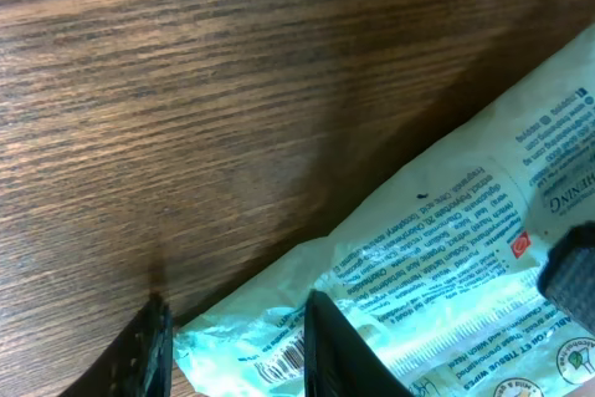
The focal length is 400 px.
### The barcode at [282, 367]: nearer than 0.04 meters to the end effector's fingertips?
yes

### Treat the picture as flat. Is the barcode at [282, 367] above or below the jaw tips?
below

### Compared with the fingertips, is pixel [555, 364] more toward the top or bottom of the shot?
bottom

